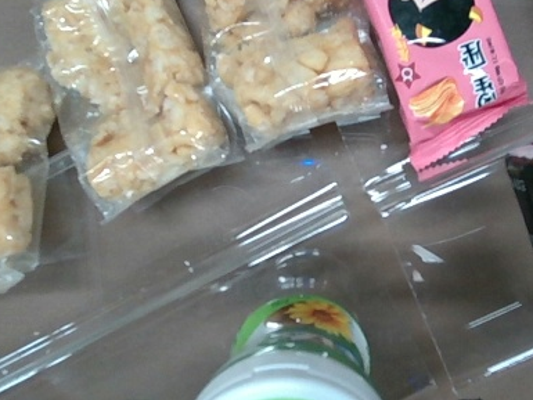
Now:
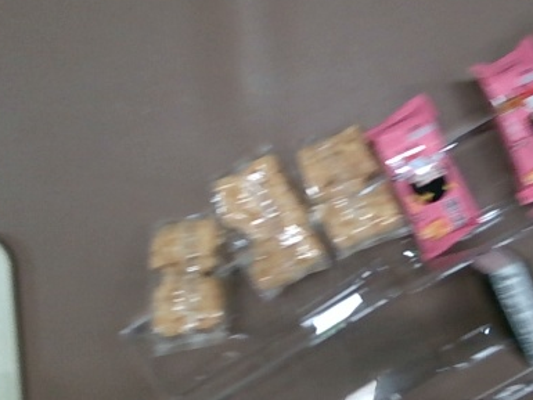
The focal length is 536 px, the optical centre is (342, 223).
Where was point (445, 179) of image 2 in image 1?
[464, 0]
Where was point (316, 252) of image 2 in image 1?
[207, 134]
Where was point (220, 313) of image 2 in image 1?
[10, 236]
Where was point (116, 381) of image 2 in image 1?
out of view
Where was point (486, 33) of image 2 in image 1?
out of view
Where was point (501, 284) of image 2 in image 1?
out of view
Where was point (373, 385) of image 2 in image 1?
hidden
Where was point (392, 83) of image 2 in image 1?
out of view
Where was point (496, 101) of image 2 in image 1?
out of view
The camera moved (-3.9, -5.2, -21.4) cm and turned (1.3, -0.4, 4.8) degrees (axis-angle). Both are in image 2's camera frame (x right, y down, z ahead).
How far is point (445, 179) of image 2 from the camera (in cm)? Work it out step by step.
In image 1: (464, 0)
Lens distortion: small
Corrected for the turn = (464, 0) rotated by (-1.3, 0.4, -4.8) degrees = (448, 4)
Parallax in y = 4 - 179 = -175 px
Pixels from centre = 4 - 223 = -219 px
Depth = (focal length * move down - pixels from centre * move ahead) / parallax = (536 * (-5.2) - (-219) * (-21.4)) / (-175) = (-2787.2 - 4686.6) / (-175) = -7473.8 / (-175) = 42.7 cm
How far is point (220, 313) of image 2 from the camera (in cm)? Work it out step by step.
In image 1: (10, 236)
Lens distortion: small
Corrected for the turn = (10, 236) rotated by (-1.3, 0.4, -4.8) degrees = (17, 276)
Parallax in x = 17 - 220 = -203 px
Pixels from centre = 17 - 342 = -325 px
Depth = (focal length * move right - pixels from centre * move ahead) / parallax = (536 * (-3.9) - (-325) * (-21.4)) / (-203) = (-2090.4 - 6955) / (-203) = -9045.4 / (-203) = 44.6 cm
